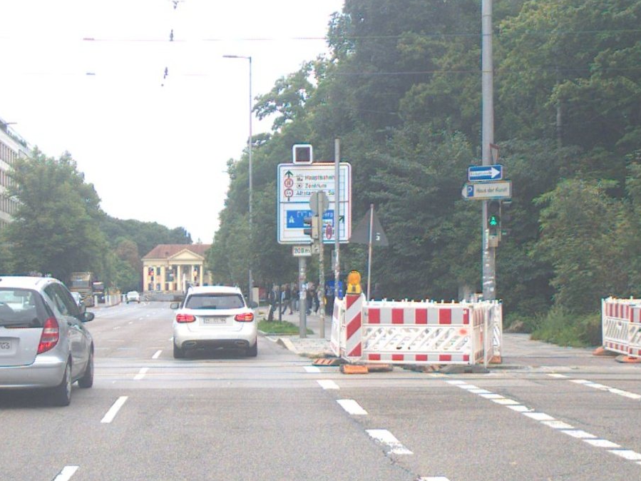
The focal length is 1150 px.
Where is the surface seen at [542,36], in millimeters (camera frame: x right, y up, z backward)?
(7020, 6192, -37628)

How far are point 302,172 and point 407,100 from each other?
9631mm

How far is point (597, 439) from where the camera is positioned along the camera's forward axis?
38.2 feet

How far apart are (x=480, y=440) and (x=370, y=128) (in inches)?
1479

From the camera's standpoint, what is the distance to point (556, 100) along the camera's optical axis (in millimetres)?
35590

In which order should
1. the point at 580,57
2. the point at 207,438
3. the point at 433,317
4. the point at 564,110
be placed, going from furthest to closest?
the point at 564,110 > the point at 580,57 > the point at 433,317 > the point at 207,438

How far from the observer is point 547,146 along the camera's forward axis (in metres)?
41.2

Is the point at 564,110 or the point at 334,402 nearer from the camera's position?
the point at 334,402

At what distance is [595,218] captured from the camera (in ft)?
101

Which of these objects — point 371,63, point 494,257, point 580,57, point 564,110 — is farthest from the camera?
point 371,63

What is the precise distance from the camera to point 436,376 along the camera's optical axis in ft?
62.9

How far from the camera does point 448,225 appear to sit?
39918 millimetres

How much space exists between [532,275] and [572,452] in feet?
90.5

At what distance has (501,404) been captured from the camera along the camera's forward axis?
14.6 m

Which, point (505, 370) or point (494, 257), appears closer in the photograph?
point (505, 370)

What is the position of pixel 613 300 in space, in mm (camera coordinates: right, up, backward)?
(6102, -1213, -24599)

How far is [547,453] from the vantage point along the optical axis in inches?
428

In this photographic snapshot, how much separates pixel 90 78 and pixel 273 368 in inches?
256

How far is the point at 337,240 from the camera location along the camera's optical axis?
121ft

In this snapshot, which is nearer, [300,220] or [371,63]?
[300,220]

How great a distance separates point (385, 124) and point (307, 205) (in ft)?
36.3

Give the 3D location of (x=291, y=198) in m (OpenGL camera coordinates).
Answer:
(-0.92, 1.29, -36.80)

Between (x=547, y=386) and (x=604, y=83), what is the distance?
19815 millimetres
